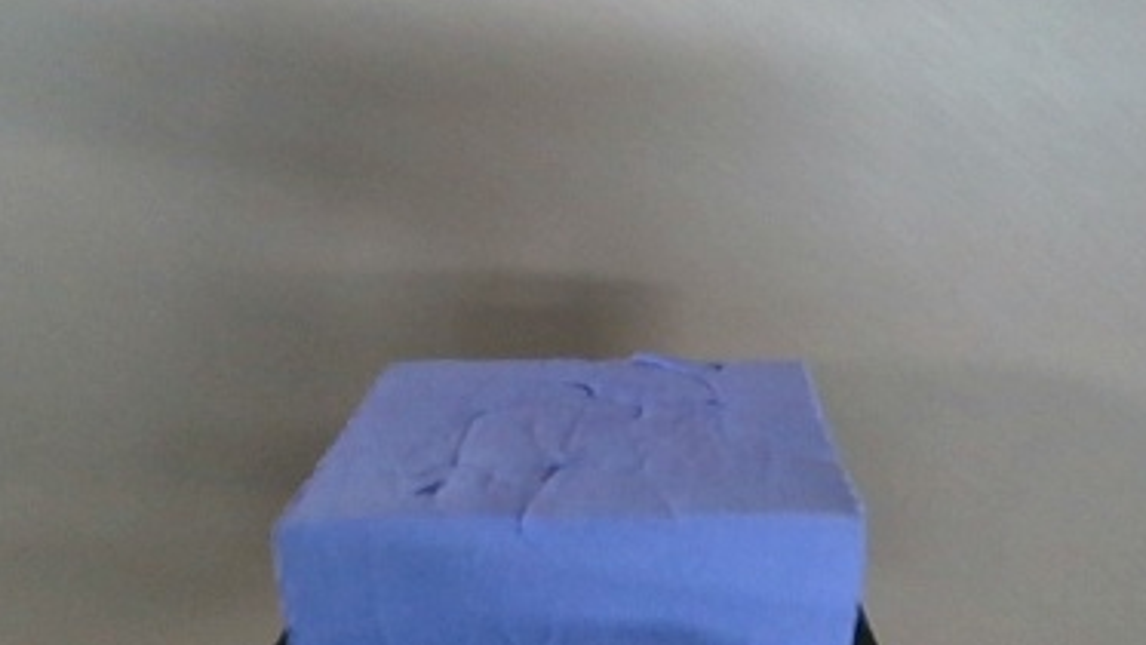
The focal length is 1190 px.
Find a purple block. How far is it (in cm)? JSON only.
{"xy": [573, 575], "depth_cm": 11.8}
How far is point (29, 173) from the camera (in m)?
0.245
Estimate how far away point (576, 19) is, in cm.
23.8
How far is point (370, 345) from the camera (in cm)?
24.6
